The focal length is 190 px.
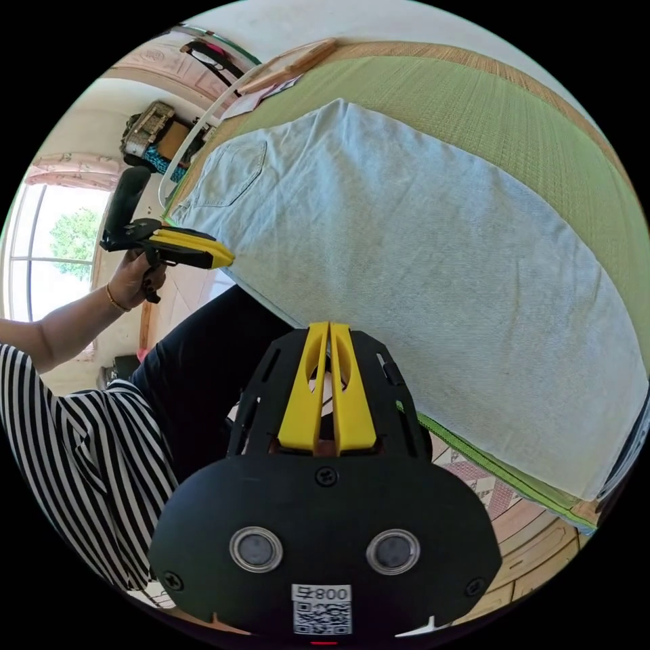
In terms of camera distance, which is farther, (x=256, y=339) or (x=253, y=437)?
(x=256, y=339)

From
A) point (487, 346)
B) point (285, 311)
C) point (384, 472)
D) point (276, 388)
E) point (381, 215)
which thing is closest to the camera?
point (384, 472)

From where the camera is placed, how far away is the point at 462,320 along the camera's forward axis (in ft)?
0.41

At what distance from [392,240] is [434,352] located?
0.325 feet

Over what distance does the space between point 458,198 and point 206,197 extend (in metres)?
0.41

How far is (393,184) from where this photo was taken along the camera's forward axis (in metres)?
0.14

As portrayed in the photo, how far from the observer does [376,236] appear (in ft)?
0.50

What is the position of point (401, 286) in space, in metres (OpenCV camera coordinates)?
(0.060, -0.036, 0.144)

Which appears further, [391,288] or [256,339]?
[256,339]

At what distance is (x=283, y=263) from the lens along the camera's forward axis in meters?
0.19

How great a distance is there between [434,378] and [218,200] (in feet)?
1.32

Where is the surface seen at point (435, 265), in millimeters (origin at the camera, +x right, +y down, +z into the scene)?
(87, -52, 132)

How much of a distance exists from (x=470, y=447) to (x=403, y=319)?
4.95 inches

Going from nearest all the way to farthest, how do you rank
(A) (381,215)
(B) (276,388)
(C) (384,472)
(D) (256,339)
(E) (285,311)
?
1. (C) (384,472)
2. (B) (276,388)
3. (A) (381,215)
4. (E) (285,311)
5. (D) (256,339)

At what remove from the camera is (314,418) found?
0.216ft

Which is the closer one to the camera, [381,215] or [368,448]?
[368,448]

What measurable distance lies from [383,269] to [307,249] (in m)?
0.08

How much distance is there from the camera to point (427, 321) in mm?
135

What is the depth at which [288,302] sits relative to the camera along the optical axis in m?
0.19

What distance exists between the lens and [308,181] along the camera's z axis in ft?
0.60

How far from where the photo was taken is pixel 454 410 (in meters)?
0.12

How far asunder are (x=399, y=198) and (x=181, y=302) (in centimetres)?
183.1

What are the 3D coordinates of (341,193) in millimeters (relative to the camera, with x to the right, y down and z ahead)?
(15, -141, 165)
